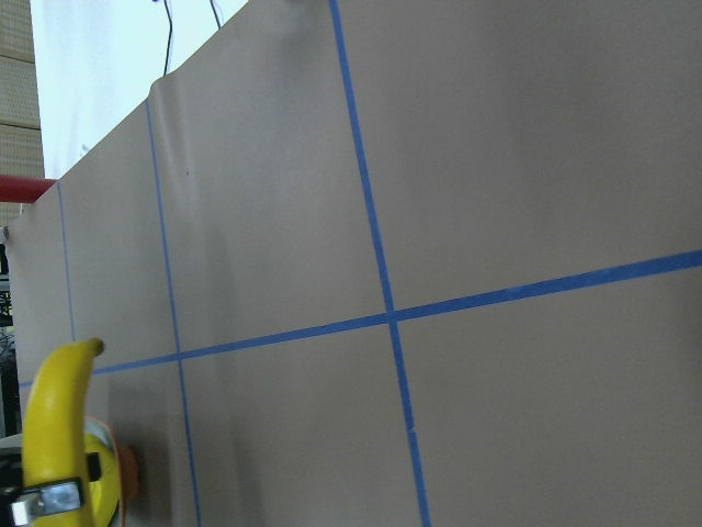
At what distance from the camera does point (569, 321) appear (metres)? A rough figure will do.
~0.38 m
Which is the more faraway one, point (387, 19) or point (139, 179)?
point (139, 179)
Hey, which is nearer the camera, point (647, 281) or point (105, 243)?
point (647, 281)
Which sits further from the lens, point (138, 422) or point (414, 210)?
point (138, 422)
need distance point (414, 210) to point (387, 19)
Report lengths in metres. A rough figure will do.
~0.19 m
